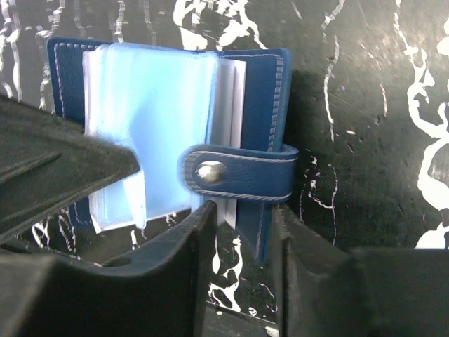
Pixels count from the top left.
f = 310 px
What lateral offset separates the card holder seen at x=255, y=182 from the gripper's fingertips?
6 mm right
What distance separates the card holder seen at x=255, y=182 from the camera?
Approximately 124 mm
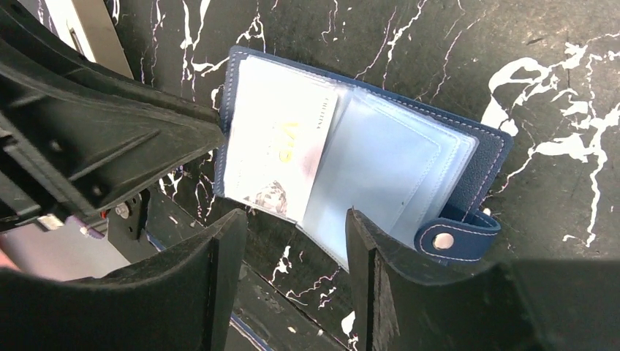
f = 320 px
What lateral offset separates the pale credit card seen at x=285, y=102 from the gripper's fingertips?
6 mm left
What distance separates the pale credit card from the camera?
Approximately 181 mm
